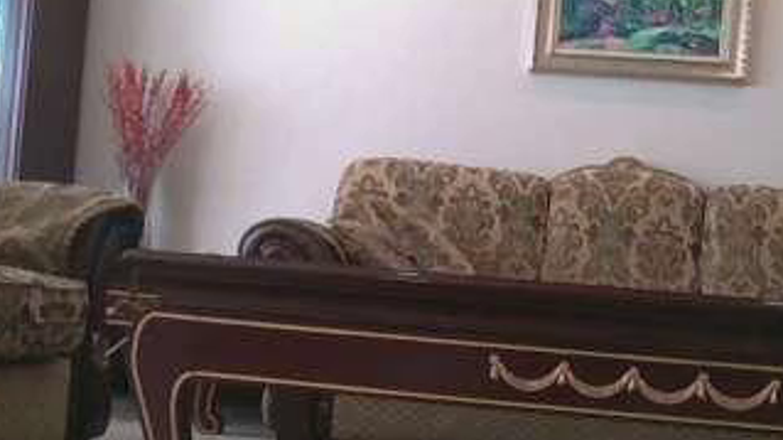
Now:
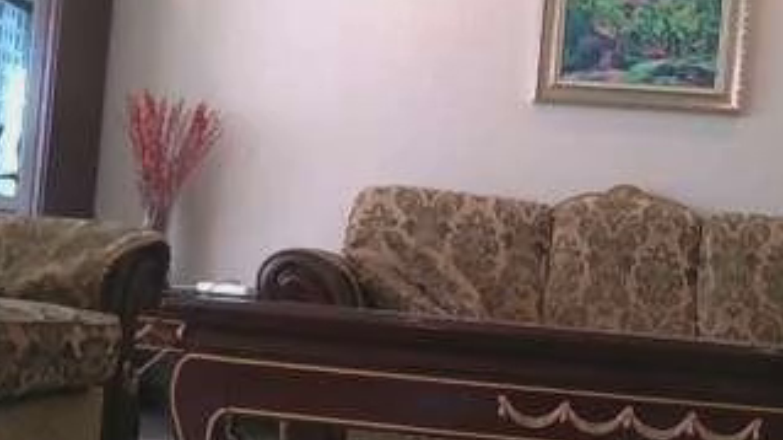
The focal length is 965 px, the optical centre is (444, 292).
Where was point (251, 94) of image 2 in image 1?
[237, 65]
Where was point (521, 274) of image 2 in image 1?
[517, 248]
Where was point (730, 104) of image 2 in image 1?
[735, 73]
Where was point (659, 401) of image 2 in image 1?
[665, 362]
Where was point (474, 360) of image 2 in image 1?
[463, 317]
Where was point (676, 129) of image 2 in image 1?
[679, 99]
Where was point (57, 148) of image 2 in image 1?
[33, 119]
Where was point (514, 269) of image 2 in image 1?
[510, 243]
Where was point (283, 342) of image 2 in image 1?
[254, 299]
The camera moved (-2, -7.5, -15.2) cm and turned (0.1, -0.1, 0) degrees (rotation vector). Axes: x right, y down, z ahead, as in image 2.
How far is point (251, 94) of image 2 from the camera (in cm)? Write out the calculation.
Same point in image 1: (237, 65)
Lens distortion: small
Corrected for the turn = (237, 65) rotated by (-0.1, 0.1, 0) degrees = (239, 67)
Disparity in y = 67 - 94 = -27 px
Pixels from centre = 67 - 292 = -225 px
Depth = (focal length × move down - pixels from centre × move ahead) / disparity = (965 × (-7.5) - (-225) × (-15.2)) / (-27) = (-7237.5 - 3420) / (-27) = -10657.5 / (-27) = 394.7 cm
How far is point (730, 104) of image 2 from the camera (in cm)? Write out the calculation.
Same point in image 1: (735, 73)
Lens distortion: small
Corrected for the turn = (735, 73) rotated by (-0.1, 0.1, 0) degrees = (737, 75)
Disparity in y = 75 - 104 = -29 px
Pixels from centre = 75 - 292 = -217 px
Depth = (focal length × move down - pixels from centre × move ahead) / disparity = (965 × (-7.5) - (-217) × (-15.2)) / (-29) = (-7237.5 - 3298.4) / (-29) = -10535.9 / (-29) = 363.3 cm
